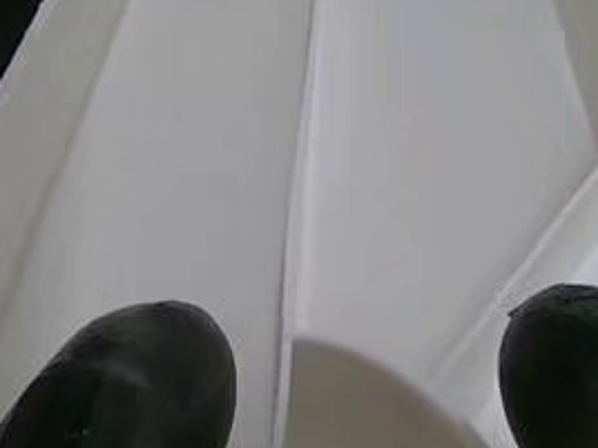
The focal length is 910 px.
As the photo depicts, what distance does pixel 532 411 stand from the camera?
0.094 m

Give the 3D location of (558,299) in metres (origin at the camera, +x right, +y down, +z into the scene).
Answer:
(0.028, 0.008, 0.098)

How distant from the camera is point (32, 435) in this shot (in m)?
0.067

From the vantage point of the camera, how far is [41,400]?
7.1 cm

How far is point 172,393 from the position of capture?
8.0 cm

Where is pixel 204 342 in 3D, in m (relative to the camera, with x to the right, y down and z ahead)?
(-0.010, 0.012, 0.093)

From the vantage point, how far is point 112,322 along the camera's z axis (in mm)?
90

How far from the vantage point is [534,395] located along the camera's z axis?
0.306 ft

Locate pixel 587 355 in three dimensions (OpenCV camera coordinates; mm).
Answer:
(27, 12, 84)

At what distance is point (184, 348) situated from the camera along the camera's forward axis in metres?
0.087

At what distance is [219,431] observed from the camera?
94mm

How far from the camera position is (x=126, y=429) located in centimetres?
7.0
